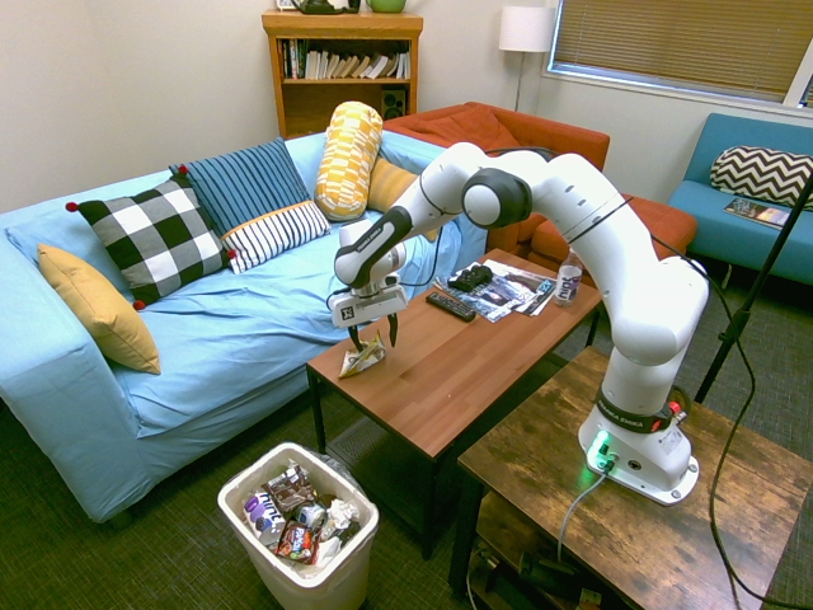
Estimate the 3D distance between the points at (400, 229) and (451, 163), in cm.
16.2
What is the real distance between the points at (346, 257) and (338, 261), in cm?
2.5
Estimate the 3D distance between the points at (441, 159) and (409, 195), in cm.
9.5
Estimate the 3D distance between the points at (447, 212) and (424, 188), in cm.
6.3
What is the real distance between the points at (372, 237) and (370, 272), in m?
0.091
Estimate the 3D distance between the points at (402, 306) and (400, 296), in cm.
2.8
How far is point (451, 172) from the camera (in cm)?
91.5
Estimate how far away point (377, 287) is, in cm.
124.8
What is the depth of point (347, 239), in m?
1.194
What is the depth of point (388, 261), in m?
1.135
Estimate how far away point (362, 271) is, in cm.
107.9
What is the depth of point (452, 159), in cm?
91.1
